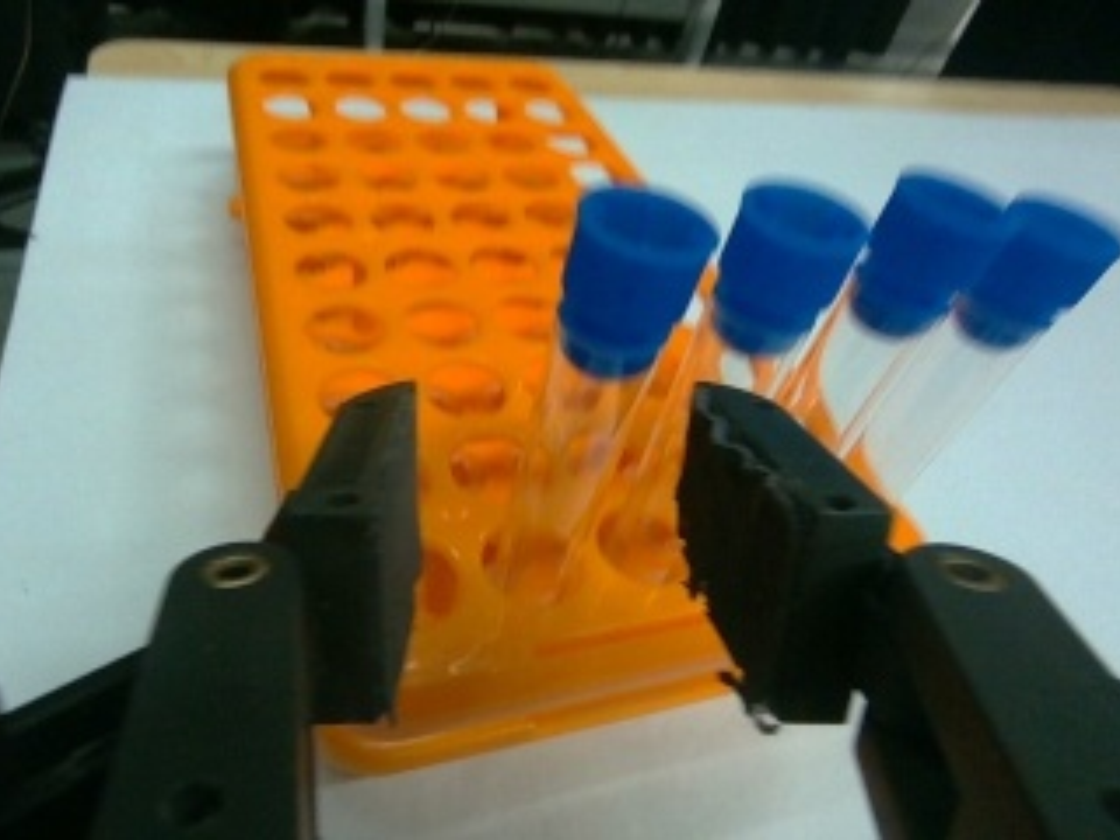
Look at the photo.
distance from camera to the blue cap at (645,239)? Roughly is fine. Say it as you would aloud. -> Nine centimetres
